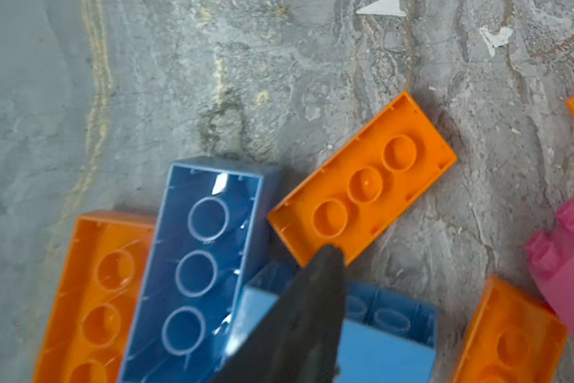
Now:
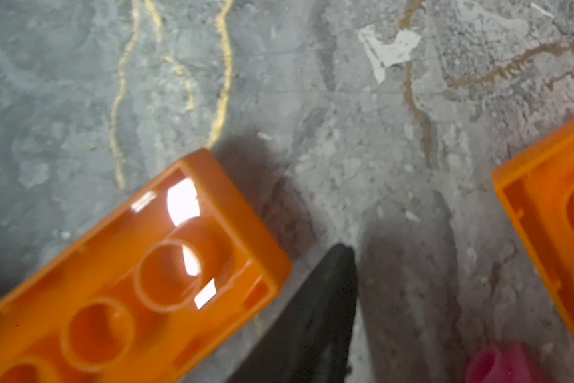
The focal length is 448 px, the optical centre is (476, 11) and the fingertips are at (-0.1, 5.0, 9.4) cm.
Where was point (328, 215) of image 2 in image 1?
[469, 131]
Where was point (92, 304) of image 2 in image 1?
[361, 169]
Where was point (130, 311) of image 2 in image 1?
[380, 173]
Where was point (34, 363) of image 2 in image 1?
[334, 201]
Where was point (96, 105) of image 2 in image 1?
[344, 75]
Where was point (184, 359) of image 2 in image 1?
[401, 206]
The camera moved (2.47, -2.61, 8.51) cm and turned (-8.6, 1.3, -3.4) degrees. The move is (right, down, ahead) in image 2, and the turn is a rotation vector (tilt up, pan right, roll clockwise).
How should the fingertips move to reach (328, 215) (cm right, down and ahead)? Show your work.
In image 1: (469, 131)
Lens distortion: small
Corrected for the turn = (469, 131) rotated by (8.6, -1.3, 3.4) degrees = (454, 60)
Shift in y = 60 − 215 = -155 px
Pixels from centre = 60 − 11 = 49 px
Depth = (focal length × move down − pixels from centre × move ahead) / shift = (448 × (-2.61) − 49 × 8.51) / (-155) = (-1169.28 − 416.99) / (-155) = -1586.27 / (-155) = 10.2 cm
Right of the camera ≈ -3.4 cm
Down from the camera ≈ 4.4 cm
Offset = (right, down, depth) − fingertips = (-3.4, 4.4, 10.2) − (-0.1, 5.0, 9.4) = (-3.3, -0.6, 0.8) cm
Would closing now pinch that exact spot? maybe
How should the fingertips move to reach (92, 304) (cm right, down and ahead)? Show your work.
In image 1: (361, 169)
Lens distortion: small
Corrected for the turn = (361, 169) rotated by (8.6, -1.3, 3.4) degrees = (348, 90)
Shift in x = 348 − 92 = 256 px
Pixels from centre = 348 − 476 = -128 px
Depth = (focal length × move right − pixels from centre × move ahead) / shift = (448 × 2.47 − (-128) × 8.51) / 256 = (1106.56 − (-1089.28)) / 256 = 2195.84 / 256 = 8.6 cm
Right of the camera ≈ -7.4 cm
Down from the camera ≈ 5.3 cm
Offset = (right, down, depth) − fingertips = (-7.4, 5.3, 8.6) − (-0.1, 5.0, 9.4) = (-7.3, 0.3, -0.8) cm
Would closing now pinch that exact spot? no
